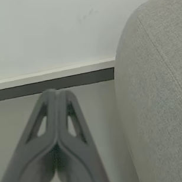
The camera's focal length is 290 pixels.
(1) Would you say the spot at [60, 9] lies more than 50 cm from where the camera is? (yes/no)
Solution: Yes.
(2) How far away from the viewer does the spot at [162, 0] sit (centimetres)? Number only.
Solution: 42.8
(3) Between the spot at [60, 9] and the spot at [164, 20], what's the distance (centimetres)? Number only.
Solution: 36.0
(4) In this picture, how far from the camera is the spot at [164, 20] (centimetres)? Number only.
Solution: 38.2
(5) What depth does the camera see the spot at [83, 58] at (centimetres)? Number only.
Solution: 78.1
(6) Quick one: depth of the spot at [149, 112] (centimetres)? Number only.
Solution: 34.1
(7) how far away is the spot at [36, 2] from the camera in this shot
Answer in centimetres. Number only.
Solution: 66.4
